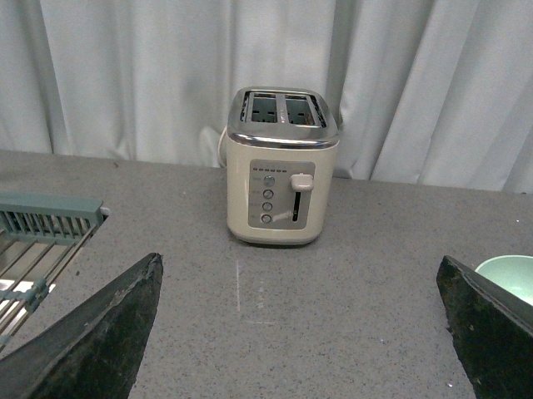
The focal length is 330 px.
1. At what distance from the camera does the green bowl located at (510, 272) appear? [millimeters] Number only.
428
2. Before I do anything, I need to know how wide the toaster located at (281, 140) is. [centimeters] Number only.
14.1
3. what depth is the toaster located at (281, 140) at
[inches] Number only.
16.1
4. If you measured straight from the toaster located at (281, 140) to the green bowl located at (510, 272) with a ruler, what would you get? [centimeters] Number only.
34.2
